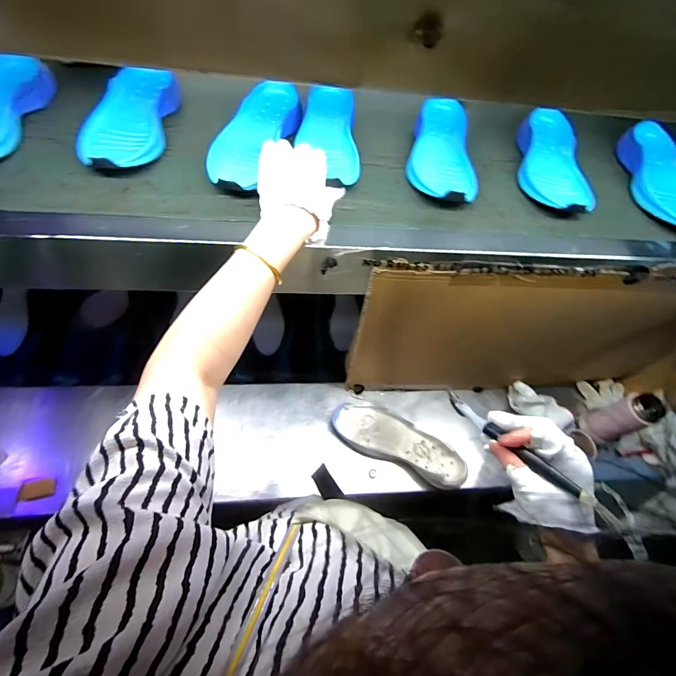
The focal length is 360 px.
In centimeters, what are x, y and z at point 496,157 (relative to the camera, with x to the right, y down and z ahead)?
(26.4, -30.2, 60.1)

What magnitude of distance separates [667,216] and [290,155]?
0.58 metres

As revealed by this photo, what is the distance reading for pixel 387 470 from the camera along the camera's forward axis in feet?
2.42

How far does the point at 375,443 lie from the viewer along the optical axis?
0.76 metres

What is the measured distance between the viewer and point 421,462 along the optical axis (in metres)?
0.74

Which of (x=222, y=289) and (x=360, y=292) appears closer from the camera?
(x=222, y=289)

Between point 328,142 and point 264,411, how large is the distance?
0.50m

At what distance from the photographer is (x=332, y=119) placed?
55.1 centimetres

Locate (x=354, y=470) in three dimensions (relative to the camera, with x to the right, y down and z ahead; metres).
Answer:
(0.033, 0.268, 0.730)

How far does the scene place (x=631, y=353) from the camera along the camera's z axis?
0.89 meters

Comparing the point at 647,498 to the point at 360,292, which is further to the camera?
the point at 647,498

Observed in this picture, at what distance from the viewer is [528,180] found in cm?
56.7

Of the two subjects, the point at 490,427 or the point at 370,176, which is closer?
the point at 490,427

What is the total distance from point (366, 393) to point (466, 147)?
0.52 m

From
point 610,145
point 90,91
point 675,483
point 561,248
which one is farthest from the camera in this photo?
point 675,483

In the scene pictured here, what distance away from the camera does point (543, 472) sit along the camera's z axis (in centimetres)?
34.8

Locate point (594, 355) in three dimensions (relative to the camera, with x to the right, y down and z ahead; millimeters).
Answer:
(678, 47, 953)

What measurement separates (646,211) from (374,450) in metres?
0.64

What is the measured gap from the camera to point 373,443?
76.4 centimetres

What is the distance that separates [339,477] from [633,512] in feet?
2.36

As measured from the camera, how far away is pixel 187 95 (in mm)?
581

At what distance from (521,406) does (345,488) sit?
0.43m

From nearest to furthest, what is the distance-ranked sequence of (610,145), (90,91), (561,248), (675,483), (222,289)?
(222,289), (561,248), (90,91), (610,145), (675,483)
